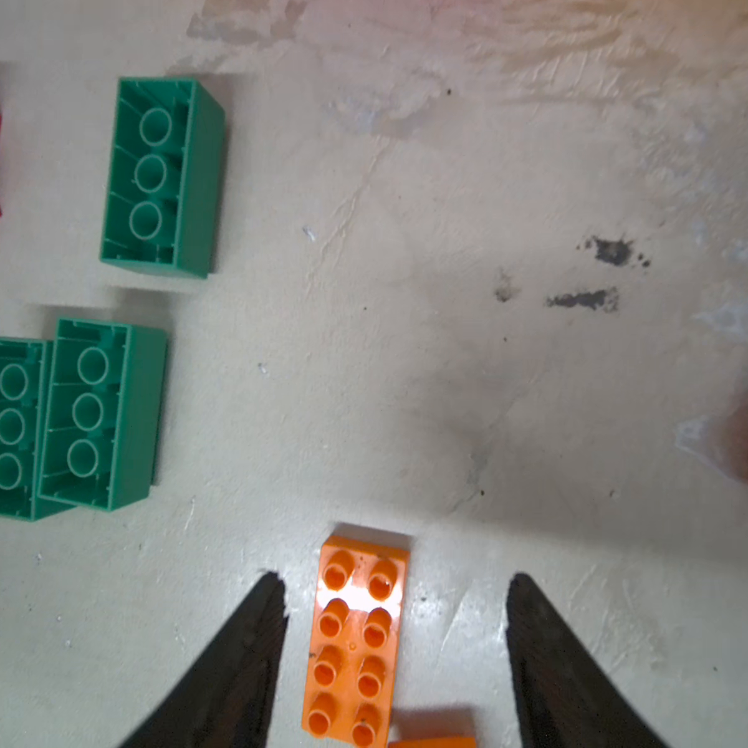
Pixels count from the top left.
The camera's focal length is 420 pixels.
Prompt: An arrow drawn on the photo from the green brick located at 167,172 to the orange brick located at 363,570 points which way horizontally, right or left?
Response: right

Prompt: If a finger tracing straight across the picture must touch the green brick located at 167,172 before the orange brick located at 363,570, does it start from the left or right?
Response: left

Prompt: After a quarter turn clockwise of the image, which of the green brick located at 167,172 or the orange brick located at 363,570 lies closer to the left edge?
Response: the orange brick

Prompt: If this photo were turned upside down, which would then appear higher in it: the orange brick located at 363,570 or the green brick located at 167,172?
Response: the orange brick

